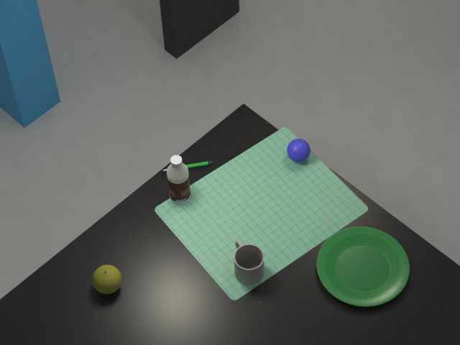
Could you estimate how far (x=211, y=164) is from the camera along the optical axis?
3096 mm

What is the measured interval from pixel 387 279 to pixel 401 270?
0.146 feet

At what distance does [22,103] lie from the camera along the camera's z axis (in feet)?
13.513

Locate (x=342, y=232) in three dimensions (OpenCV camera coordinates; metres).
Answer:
(0.303, 0.162, 2.936)

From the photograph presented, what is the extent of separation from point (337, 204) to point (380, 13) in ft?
5.675

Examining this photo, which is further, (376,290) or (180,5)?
(180,5)

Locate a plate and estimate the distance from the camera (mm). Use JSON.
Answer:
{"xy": [363, 266], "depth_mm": 2888}

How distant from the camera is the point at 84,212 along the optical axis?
13.084 feet

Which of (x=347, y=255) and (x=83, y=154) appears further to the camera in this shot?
(x=83, y=154)

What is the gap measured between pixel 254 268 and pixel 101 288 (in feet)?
1.308

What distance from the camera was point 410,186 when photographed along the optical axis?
402.3 cm

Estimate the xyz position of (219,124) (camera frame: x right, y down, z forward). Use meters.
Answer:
(-0.030, -0.139, 3.180)

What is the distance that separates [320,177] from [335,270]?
0.999 feet

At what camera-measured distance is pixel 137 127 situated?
4.211 metres

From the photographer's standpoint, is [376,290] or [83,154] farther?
[83,154]

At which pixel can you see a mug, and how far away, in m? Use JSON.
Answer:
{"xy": [249, 263], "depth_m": 2.901}

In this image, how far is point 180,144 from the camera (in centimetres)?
415.8

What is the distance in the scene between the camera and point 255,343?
2.768 meters

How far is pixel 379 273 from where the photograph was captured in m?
2.874
